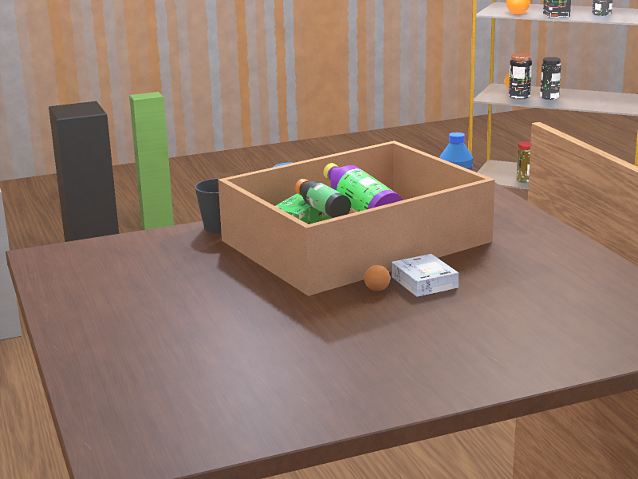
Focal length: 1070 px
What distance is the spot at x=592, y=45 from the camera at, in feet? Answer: 20.0 ft
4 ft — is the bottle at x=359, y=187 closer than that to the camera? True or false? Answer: False
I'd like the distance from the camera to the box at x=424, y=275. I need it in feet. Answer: 5.8 ft
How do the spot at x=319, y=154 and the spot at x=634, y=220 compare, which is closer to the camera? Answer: The spot at x=634, y=220
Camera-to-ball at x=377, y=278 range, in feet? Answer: 5.7 ft
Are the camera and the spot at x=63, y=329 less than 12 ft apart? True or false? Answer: True
